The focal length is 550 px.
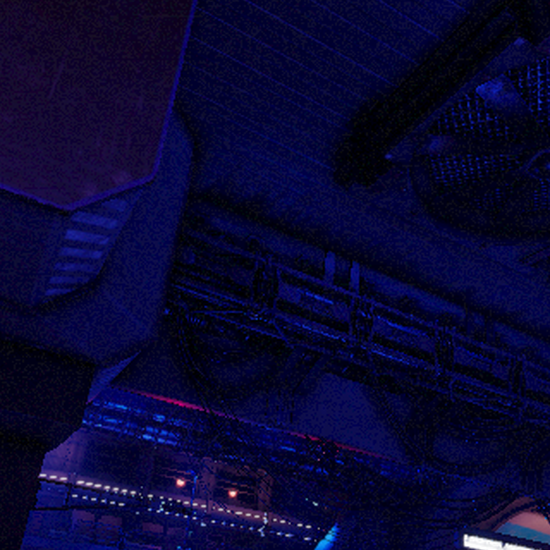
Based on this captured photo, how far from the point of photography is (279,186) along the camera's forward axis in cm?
1313

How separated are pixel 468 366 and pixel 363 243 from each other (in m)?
4.15

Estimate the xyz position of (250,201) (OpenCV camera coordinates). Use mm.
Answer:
(-647, -1643, 13700)

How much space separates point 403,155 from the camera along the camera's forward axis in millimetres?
10220

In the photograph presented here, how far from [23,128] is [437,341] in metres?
11.1

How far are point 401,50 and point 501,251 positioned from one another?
4814mm

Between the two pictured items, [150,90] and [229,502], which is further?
[229,502]

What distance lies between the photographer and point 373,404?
16.8 m

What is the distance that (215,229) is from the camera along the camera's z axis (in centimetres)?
1426

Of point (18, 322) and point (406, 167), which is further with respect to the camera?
point (406, 167)

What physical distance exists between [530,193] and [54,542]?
28.4 meters

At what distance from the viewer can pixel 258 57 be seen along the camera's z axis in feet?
33.8

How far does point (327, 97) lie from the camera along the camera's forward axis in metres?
10.9

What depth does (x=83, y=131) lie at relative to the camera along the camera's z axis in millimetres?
5774

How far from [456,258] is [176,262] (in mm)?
7580

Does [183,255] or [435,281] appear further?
[435,281]

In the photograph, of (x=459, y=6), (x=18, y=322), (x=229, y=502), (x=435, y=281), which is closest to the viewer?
(x=18, y=322)

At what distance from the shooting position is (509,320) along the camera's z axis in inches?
686

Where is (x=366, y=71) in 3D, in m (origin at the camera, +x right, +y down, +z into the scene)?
(1.52, -3.37, 10.34)

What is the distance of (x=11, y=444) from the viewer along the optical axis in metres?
8.50

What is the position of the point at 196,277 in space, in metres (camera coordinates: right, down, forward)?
(-1.66, 0.12, 11.53)

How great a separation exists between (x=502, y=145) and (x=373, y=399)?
8980 millimetres

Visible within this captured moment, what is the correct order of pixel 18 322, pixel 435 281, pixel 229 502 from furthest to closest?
pixel 229 502 → pixel 435 281 → pixel 18 322
